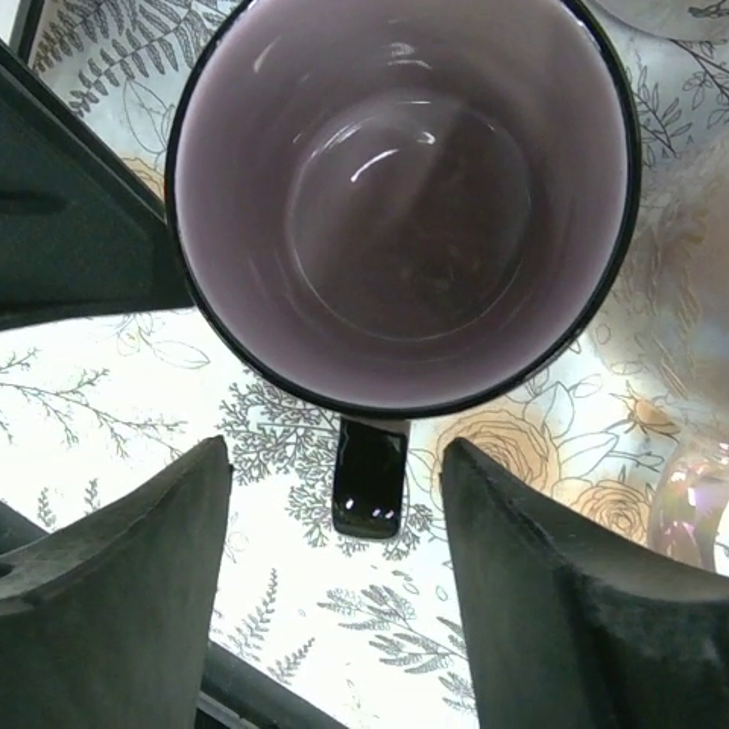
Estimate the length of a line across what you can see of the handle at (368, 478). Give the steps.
Real size ≈ 1.5 cm
Opposite edges: (333, 475), (404, 481)
Apparent size = √((404 - 333)² + (481 - 475)²) = 71 px
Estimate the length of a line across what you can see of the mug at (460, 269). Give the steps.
Real size ≈ 7.9 cm
Opposite edges: (184, 269), (615, 269)
Apparent size = 615 - 184 = 431 px
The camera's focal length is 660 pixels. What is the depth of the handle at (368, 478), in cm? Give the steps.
Depth = focal length × real size / apparent size = 660 × 1.5 / 71 = 13.9 cm
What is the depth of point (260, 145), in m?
0.149
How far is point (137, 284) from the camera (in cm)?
13.9
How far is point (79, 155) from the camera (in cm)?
12.2
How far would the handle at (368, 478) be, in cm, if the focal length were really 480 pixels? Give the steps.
Depth = focal length × real size / apparent size = 480 × 1.5 / 71 = 10.1 cm
